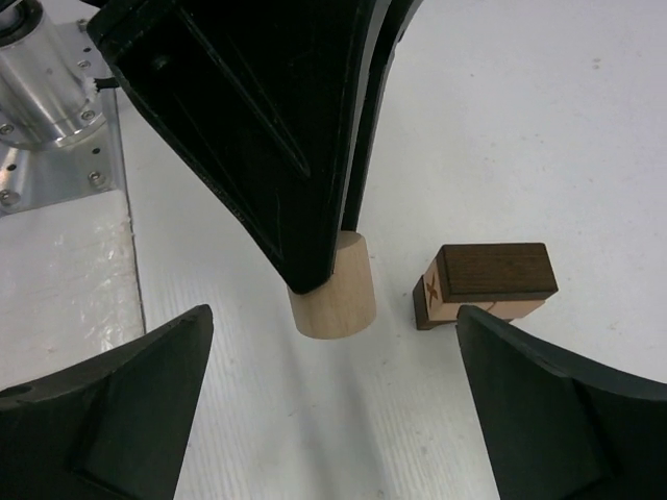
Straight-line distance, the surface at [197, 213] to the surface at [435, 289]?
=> approximately 18 centimeters
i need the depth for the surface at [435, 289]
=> approximately 24 centimeters
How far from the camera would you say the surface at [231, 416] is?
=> approximately 24 centimeters
